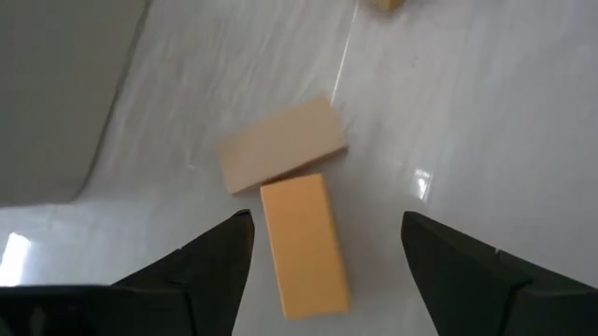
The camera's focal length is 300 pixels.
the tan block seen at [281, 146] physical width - 29 mm
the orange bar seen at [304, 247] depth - 135 mm
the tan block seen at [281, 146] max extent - 62 mm
